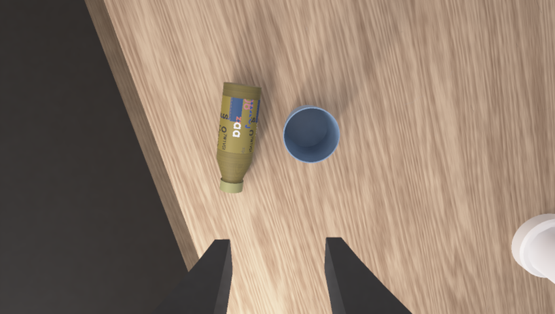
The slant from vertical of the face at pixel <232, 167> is 69 degrees.
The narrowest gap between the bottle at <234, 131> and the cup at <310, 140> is 3 centimetres.
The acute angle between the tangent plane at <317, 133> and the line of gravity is 90 degrees.
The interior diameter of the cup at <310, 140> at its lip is 6 centimetres.
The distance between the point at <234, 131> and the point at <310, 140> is 11 centimetres.
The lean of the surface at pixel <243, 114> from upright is 73 degrees.
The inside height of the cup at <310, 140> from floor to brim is 7 centimetres.
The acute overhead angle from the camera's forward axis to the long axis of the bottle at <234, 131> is 5 degrees.
